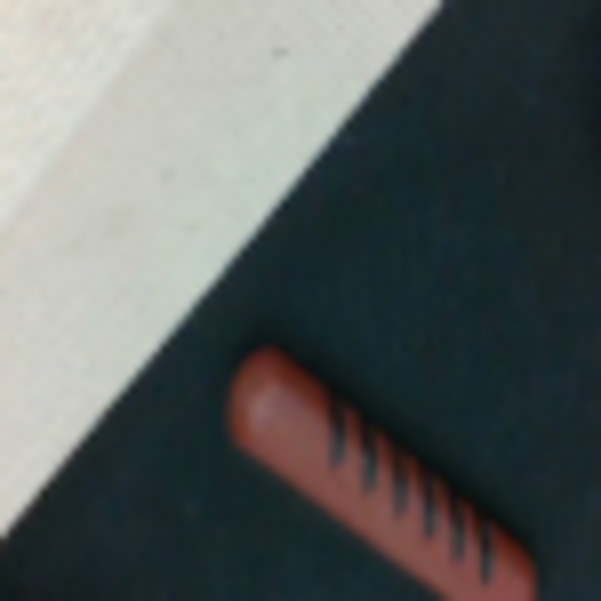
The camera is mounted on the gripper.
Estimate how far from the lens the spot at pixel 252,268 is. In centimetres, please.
28.1 cm.
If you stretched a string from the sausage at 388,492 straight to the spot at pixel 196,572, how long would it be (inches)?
2.5 in.
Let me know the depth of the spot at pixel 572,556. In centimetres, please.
30.8 cm.
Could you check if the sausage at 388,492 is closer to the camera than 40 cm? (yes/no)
Yes.
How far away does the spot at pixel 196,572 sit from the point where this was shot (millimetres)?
301 mm.
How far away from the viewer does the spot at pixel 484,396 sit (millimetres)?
294 mm.
